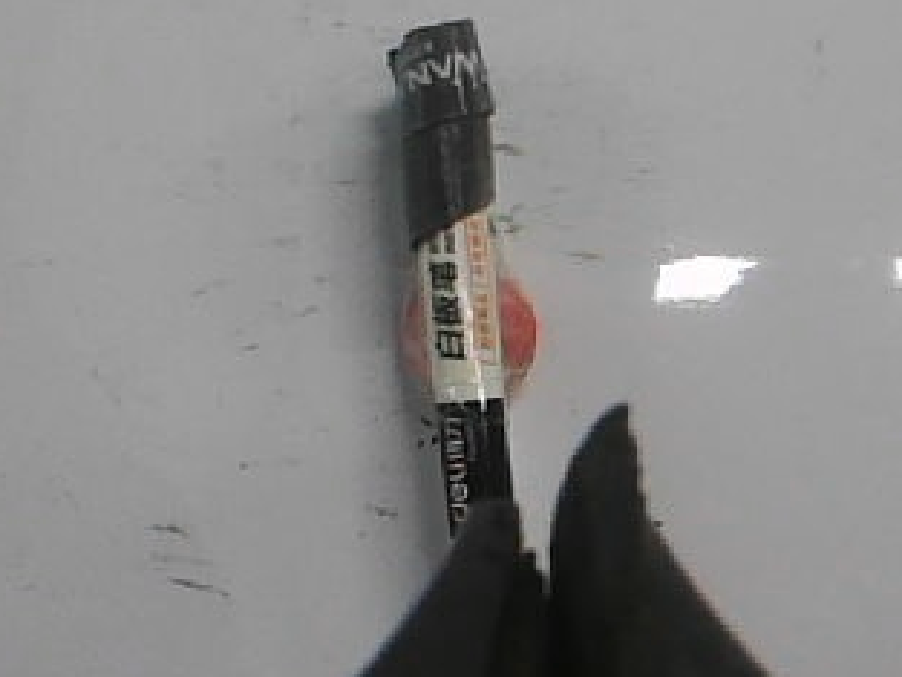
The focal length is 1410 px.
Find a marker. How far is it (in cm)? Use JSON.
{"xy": [439, 73], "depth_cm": 29.4}
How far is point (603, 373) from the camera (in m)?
0.33
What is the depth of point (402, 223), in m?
0.33
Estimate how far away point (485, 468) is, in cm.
29.6
